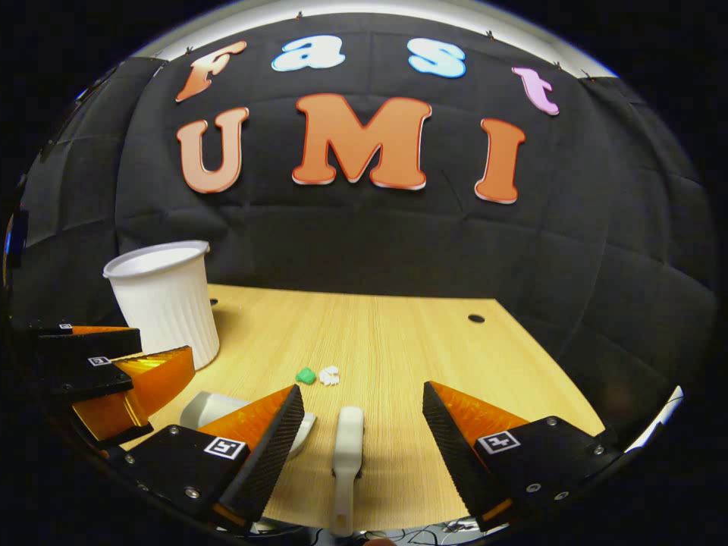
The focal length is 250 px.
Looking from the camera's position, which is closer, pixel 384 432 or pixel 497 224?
pixel 384 432

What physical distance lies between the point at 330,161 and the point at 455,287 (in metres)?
0.52

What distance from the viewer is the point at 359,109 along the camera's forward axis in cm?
44.2

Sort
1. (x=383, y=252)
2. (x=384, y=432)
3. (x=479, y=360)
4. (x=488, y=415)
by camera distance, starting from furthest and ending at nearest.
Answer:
1. (x=383, y=252)
2. (x=479, y=360)
3. (x=384, y=432)
4. (x=488, y=415)

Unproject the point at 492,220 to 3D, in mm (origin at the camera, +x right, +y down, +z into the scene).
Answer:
(351, -164, 583)

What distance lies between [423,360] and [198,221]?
0.70 m

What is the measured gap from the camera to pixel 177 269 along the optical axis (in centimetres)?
25.3

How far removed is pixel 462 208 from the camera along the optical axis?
570 millimetres

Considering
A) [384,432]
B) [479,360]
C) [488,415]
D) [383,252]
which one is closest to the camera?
[488,415]

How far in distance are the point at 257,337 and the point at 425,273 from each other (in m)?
0.47

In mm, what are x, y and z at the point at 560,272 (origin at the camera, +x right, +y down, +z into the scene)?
(684, -7, 639)

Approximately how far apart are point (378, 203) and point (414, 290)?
0.30 m

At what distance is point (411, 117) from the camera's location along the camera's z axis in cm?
45.2

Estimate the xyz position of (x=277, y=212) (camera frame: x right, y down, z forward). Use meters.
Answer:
(-0.218, -0.174, 0.569)

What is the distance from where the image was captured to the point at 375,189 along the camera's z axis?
54.4cm

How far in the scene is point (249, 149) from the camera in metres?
0.48

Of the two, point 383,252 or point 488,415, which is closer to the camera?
point 488,415

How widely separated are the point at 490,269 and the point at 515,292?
0.521 ft

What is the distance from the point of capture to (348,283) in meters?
0.67

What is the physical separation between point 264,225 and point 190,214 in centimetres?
23.7

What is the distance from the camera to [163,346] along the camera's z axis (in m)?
0.26

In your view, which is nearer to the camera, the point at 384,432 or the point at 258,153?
the point at 384,432

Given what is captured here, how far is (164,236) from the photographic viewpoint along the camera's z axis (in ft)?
1.77
